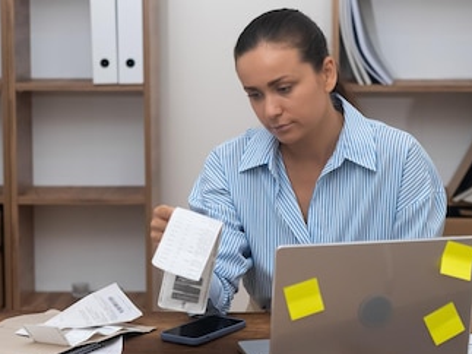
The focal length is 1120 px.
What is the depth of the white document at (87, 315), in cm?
216.0
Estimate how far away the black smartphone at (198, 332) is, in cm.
215.8
